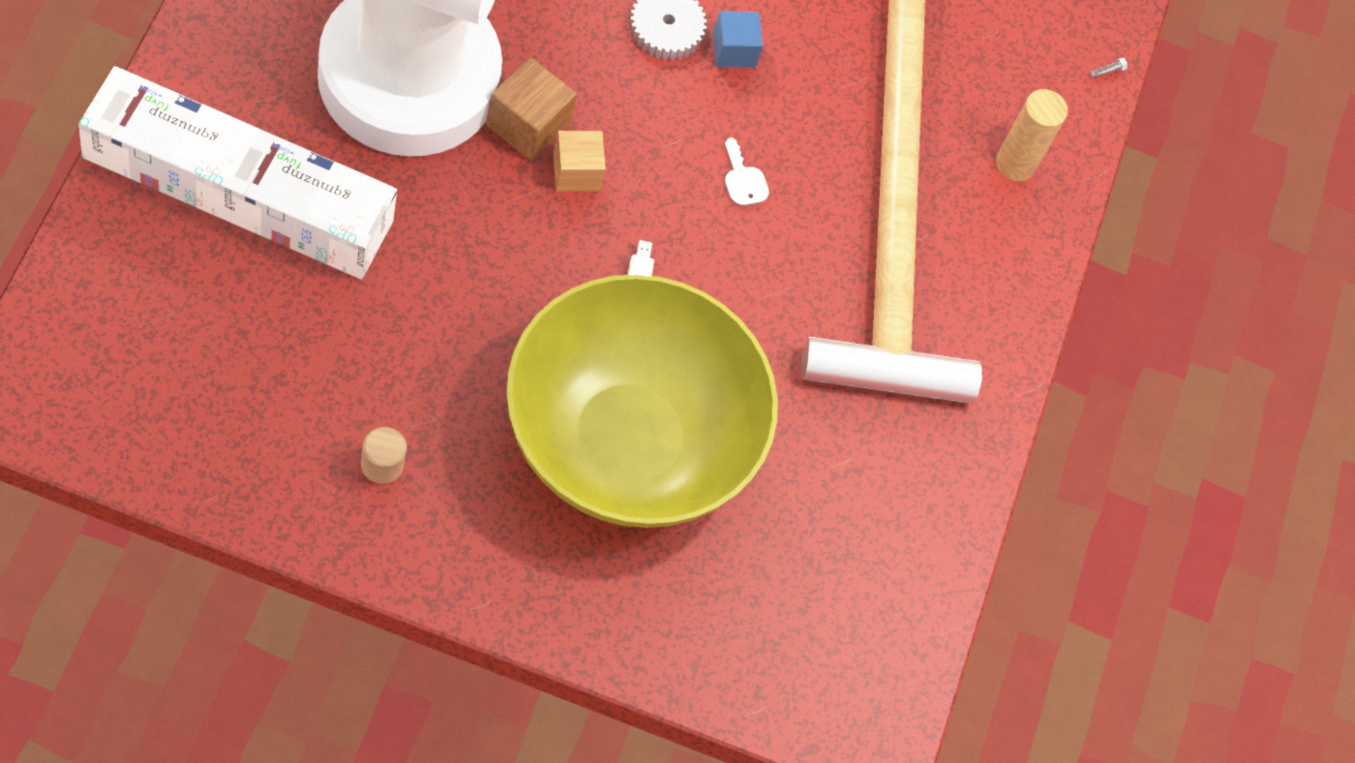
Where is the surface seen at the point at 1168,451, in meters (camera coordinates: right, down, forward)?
(0.495, 0.071, 2.497)

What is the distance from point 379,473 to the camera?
1469 millimetres

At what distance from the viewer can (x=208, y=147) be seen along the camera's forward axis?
151.2cm

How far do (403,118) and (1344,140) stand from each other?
4.785ft

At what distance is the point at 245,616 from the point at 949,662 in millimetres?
957

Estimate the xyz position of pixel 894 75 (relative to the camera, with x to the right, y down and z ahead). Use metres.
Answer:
(0.144, -0.203, 1.641)

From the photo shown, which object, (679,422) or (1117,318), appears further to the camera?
(1117,318)

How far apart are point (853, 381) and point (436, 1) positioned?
350 millimetres

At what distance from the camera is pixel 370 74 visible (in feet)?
5.105

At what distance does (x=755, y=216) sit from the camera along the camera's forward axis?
1.604 m

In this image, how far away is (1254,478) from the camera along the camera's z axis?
250.0 centimetres

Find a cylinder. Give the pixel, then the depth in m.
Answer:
[383,455], 1.460 m

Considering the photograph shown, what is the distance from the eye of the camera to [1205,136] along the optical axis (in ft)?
8.759

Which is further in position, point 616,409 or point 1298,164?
point 1298,164

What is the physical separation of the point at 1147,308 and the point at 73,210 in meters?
1.348

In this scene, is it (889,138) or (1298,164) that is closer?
(889,138)

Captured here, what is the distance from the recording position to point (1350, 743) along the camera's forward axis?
239.2 centimetres

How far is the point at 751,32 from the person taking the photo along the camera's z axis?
1.632 meters
